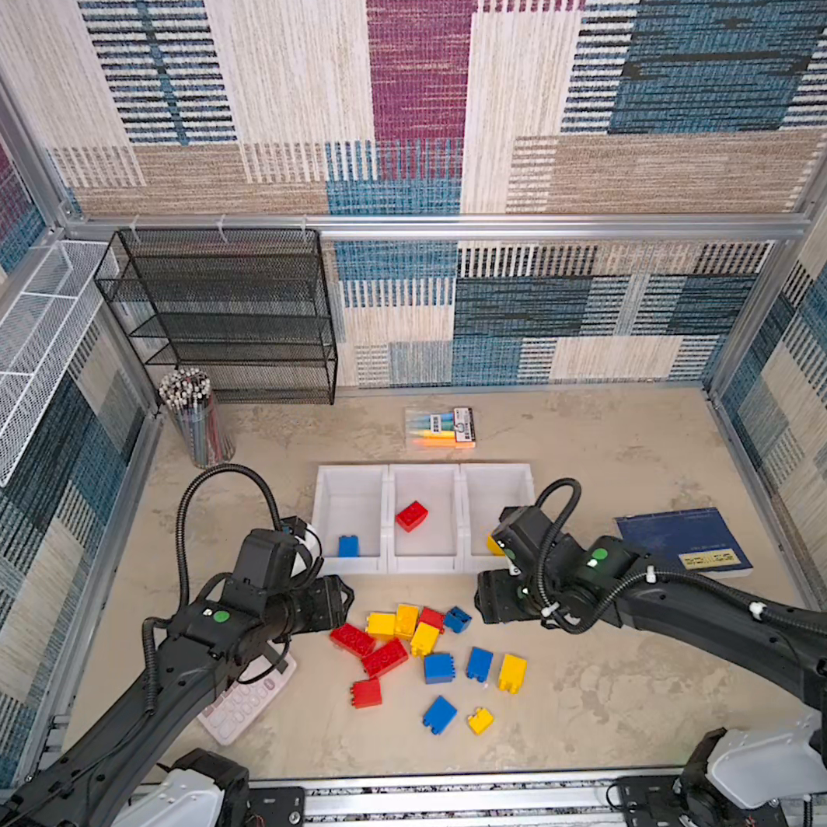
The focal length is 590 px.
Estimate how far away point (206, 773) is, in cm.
64.8
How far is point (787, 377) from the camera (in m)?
1.040
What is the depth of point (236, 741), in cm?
80.8
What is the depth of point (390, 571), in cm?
93.7
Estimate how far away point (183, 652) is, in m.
0.549
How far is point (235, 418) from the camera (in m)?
1.187
